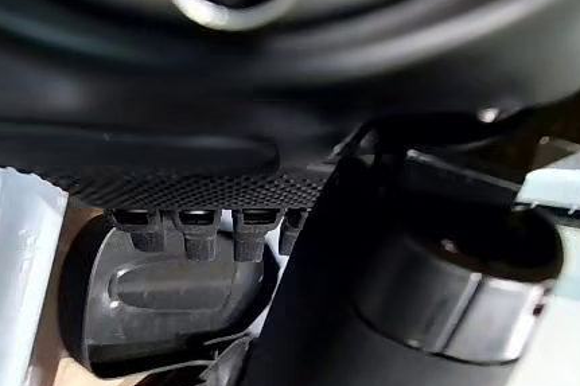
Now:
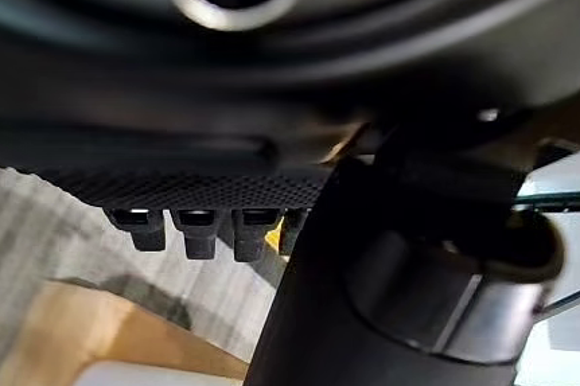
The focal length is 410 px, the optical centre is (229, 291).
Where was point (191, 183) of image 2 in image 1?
on the gripper
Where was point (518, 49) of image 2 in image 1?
on the gripper
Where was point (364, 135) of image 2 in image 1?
on the gripper
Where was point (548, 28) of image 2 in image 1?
on the gripper
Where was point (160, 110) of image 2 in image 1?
on the gripper
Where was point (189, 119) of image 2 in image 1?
on the gripper
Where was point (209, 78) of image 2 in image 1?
on the gripper
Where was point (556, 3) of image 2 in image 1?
on the gripper
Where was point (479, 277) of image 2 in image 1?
on the gripper
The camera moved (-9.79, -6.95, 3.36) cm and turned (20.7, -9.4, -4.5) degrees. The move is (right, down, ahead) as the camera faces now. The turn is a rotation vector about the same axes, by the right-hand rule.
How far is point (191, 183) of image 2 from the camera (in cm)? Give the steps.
Match in image 1: it moves with the camera, so can't triangulate
Estimated depth: about 8.5 cm
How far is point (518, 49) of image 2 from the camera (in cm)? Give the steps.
Match in image 1: it moves with the camera, so can't triangulate
Estimated depth: about 4.1 cm
